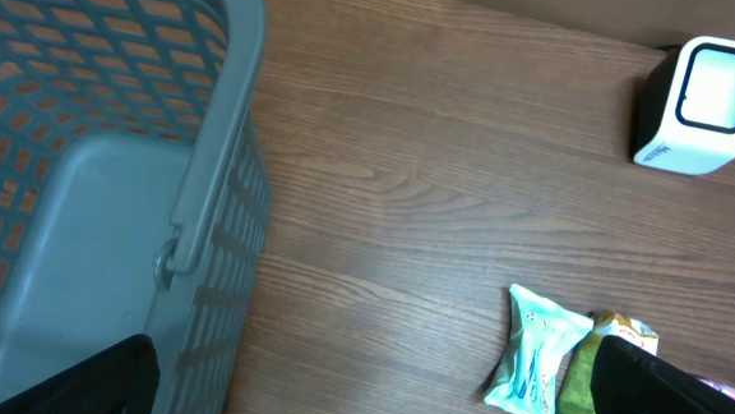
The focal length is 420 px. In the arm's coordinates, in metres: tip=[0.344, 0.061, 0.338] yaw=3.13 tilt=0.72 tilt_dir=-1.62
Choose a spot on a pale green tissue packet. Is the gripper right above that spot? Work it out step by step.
Pale green tissue packet: pixel (549, 327)
Going straight down, the gripper lands at: (352, 333)
Offset right in the image ≈ 0.193 m
Offset up in the image ≈ 0.008 m
Image right, in the arm's axes = (cos(yaw), sin(yaw)) = (cos(3.13), sin(3.13)) = (-1.000, 0.012)
Image up, in the arm's axes = (-sin(yaw), cos(yaw)) = (-0.012, -1.000)
Move = offset right · image right + offset up · image up = 0.193 · (-1.000, 0.012) + 0.008 · (-0.012, -1.000) = (-0.193, -0.006) m
Target = tip + move = (0.344, 0.061) + (-0.193, -0.006) = (0.151, 0.055) m
Distance to move = √((-0.193)² + (-0.006)²) = 0.193 m
Lined up (within 0.02 m)? 0.193 ≥ 0.02, so no
